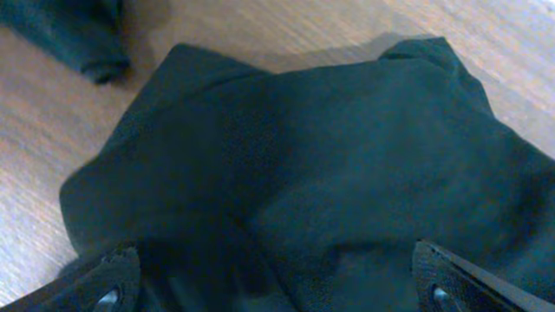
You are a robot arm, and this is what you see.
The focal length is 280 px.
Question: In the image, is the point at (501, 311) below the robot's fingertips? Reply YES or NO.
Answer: YES

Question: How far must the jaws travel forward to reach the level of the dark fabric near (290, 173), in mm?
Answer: 91 mm

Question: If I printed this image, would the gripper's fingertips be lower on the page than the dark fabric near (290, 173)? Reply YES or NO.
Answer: YES

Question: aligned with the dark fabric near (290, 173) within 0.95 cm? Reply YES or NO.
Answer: NO

